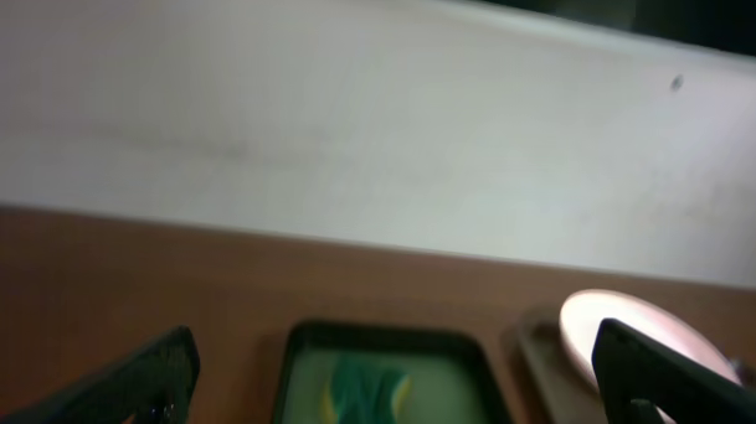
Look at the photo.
Question: State whether the green sponge appears left or right of the gripper. Answer in a sentence.
Answer: With respect to the fingers, the green sponge is located on the left.

Question: What's the remaining forward stroke to the green sponge, in m? Answer in a sentence.
Answer: Ignoring sideways offset, the green sponge is ahead of the fingertips along the gripper's axis by 0.159 meters.

Question: in the cam frame, jaws up or down toward the green sponge
Answer in a sentence.
Answer: The gripper, to aim squarely at the green sponge, must move in the image down.

